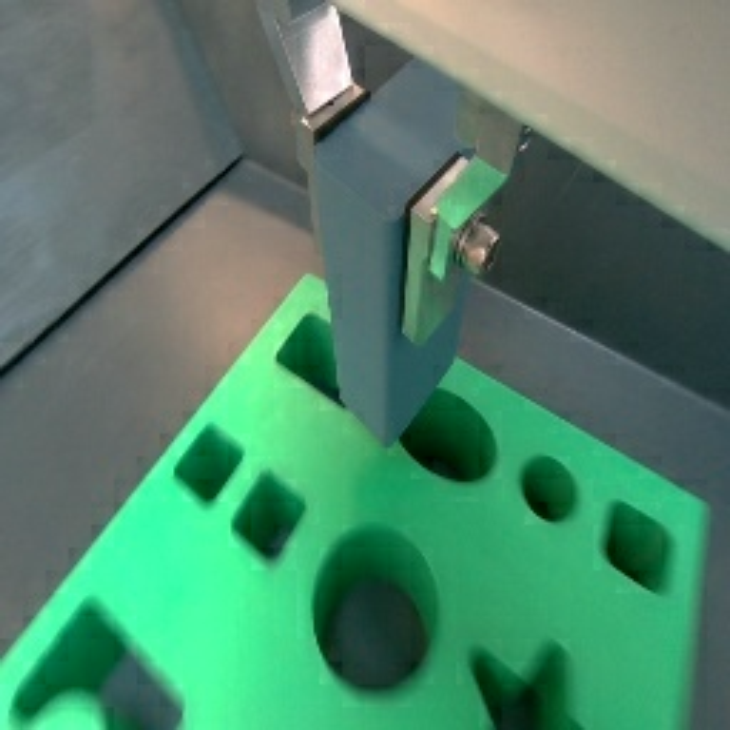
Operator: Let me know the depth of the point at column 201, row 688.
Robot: The camera is 171 mm from the point at column 201, row 688.
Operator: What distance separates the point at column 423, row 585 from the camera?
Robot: 206 mm.
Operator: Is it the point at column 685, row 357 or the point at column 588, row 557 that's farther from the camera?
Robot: The point at column 685, row 357 is further.
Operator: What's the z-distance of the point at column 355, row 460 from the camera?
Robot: Somewhere near 219 mm.
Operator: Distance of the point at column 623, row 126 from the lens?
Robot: It's 65 mm away.
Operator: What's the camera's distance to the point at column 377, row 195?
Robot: 113 mm, roughly.
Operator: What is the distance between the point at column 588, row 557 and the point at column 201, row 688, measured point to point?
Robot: I get 166 mm.
